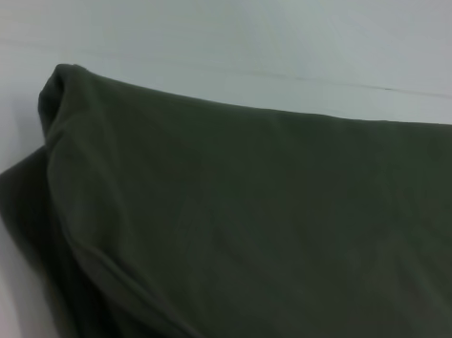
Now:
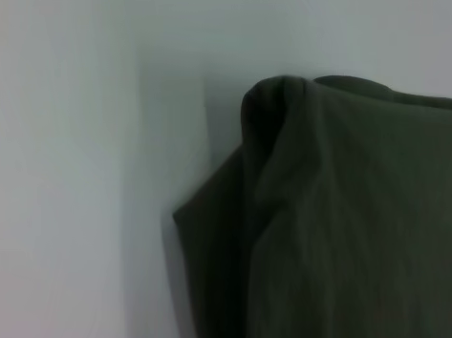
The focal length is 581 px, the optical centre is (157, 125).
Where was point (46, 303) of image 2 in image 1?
out of view
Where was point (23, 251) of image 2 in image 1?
out of view
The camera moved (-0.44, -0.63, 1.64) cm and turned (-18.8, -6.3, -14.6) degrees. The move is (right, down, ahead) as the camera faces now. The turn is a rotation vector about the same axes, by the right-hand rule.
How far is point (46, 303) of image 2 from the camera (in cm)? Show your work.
Same point in image 1: out of view, so can't triangulate
Depth ≈ 18.9 cm
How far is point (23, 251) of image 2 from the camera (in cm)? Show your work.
Same point in image 1: out of view, so can't triangulate
Depth ≈ 19.2 cm
